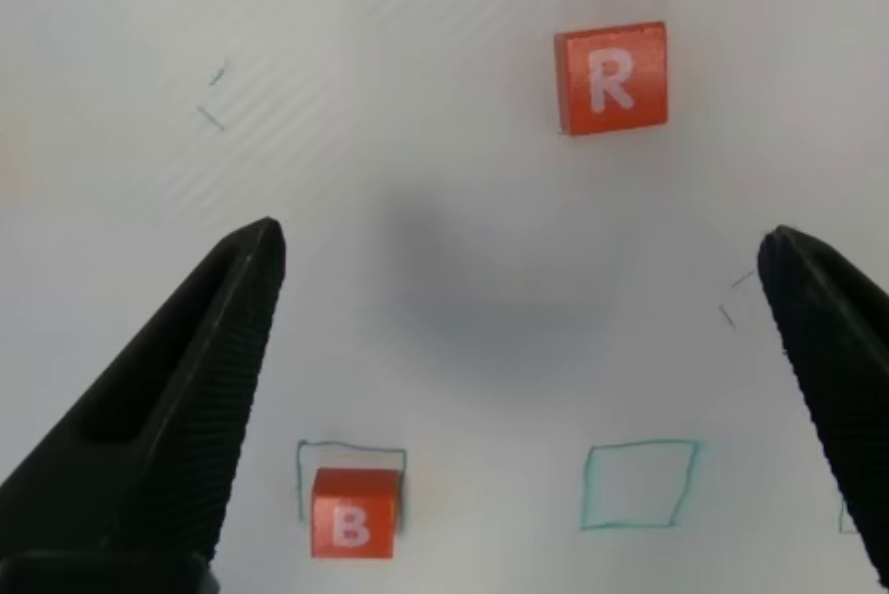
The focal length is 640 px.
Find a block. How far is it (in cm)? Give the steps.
Pixel: (612, 60)
Edges: (558, 85), (664, 73)
Size in pixels = sqrt((664 - 558)^2 + (85 - 73)^2) = 107 px
True size: about 3.0 cm
Depth = focal length * true size / size in pixels = 640 * 3.0 / 107 = 17.9 cm
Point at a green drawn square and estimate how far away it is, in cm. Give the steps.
Pixel: (590, 525)
Edges: (584, 484), (691, 484)
Size in pixels = 691 - 584 = 107 px
True size: about 4.3 cm
Depth = focal length * true size / size in pixels = 640 * 4.3 / 107 = 25.7 cm
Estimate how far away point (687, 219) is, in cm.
21.5
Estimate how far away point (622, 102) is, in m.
0.184
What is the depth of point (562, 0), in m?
0.190
